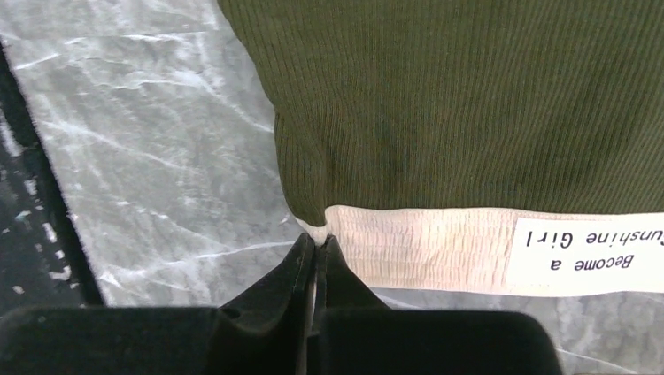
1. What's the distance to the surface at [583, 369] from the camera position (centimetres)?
Roughly 17.8 cm from the viewpoint.
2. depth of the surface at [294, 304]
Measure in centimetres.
It's 8.2 cm away.
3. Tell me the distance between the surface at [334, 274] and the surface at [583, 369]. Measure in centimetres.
Approximately 15.6 cm.
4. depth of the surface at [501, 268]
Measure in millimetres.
151 mm, roughly.
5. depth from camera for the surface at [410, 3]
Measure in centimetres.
11.3 cm from the camera.
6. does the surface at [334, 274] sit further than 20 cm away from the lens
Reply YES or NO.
NO
